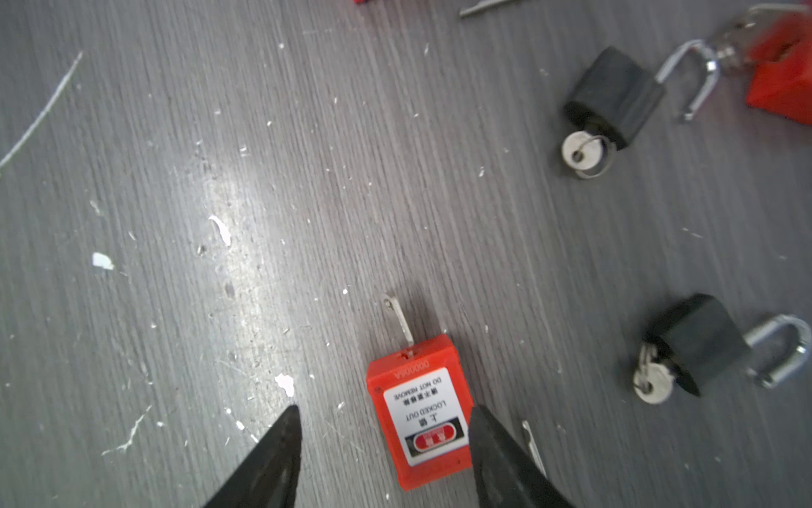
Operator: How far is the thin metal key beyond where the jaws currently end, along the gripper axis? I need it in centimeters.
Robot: 4.6
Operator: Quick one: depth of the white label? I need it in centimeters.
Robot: 11.5
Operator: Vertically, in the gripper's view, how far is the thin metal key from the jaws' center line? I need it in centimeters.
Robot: 0.2 up
